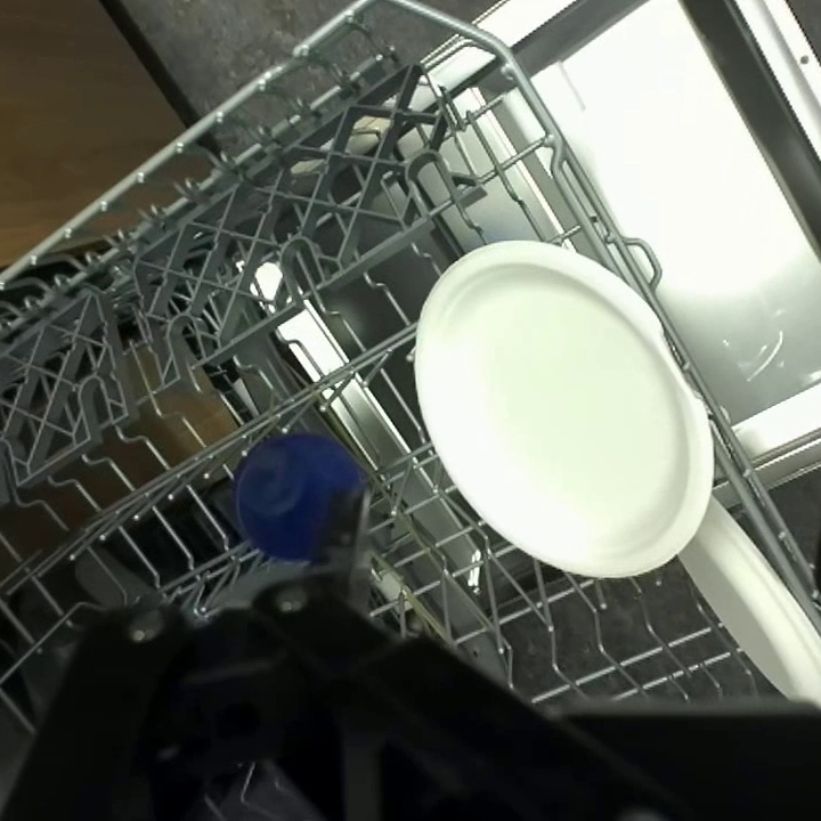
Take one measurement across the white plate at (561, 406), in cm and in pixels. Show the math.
True size: about 17.6 cm
Edges: (476, 251), (643, 571)
Apparent size = sqrt((643 - 476)^2 + (571 - 251)^2) = 361 px
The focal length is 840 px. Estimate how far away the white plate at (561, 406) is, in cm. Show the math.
Depth = focal length * true size / apparent size = 840 * 17.6 / 361 = 41.0 cm
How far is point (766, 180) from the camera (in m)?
0.836
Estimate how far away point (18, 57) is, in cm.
79.5
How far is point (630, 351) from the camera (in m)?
0.378
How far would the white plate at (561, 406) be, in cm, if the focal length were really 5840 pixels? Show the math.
Depth = focal length * true size / apparent size = 5840 * 17.6 / 361 = 284.7 cm
